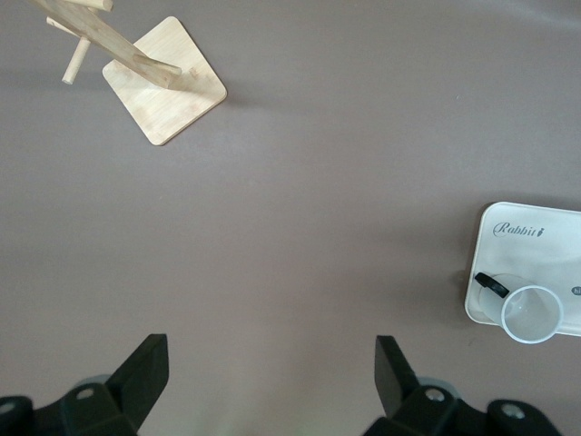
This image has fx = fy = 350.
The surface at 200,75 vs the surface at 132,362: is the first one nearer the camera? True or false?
False
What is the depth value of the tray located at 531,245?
About 617 mm
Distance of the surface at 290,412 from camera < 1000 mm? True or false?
True
